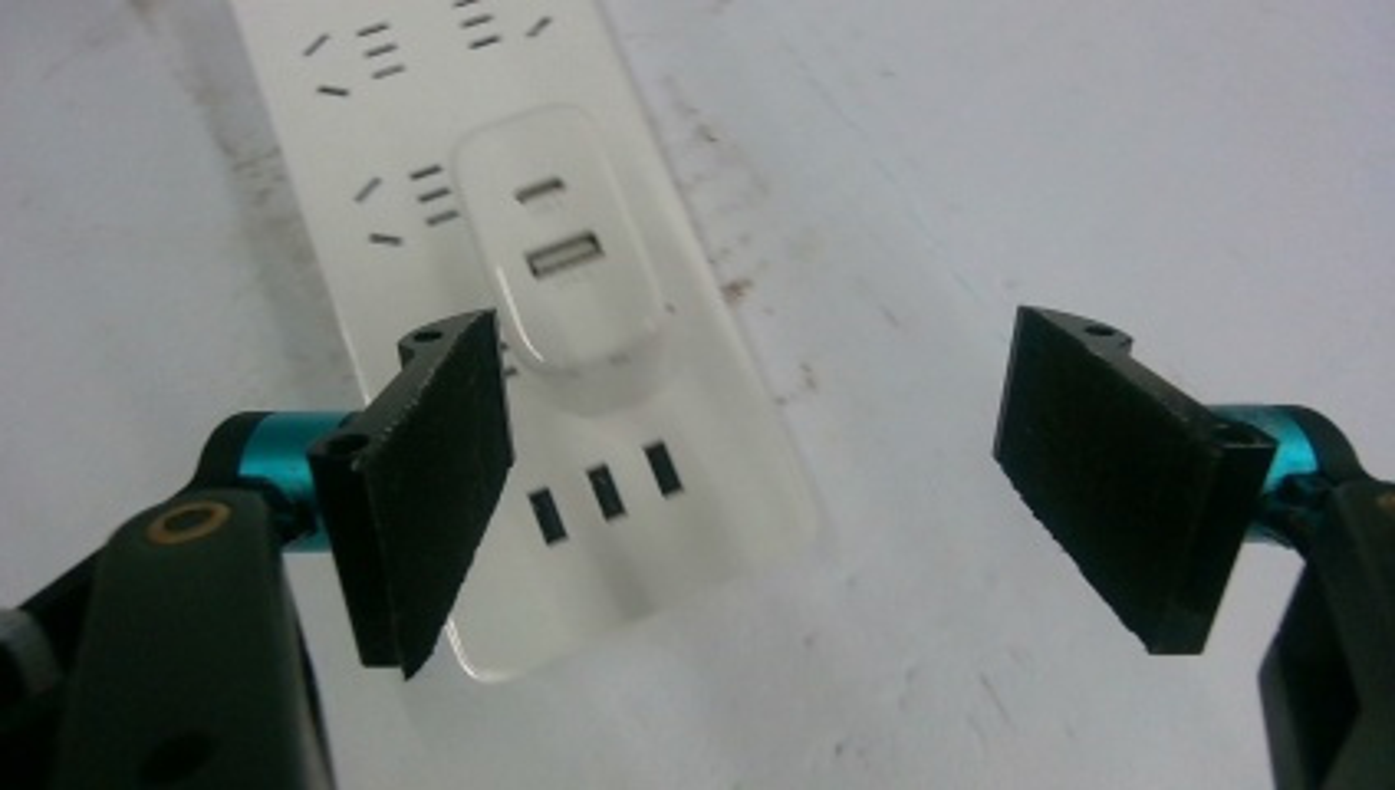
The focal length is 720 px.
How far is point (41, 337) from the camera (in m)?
0.189
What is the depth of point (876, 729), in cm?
18.5
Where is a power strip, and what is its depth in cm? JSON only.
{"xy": [485, 192], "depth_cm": 17.5}
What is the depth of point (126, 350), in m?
0.189
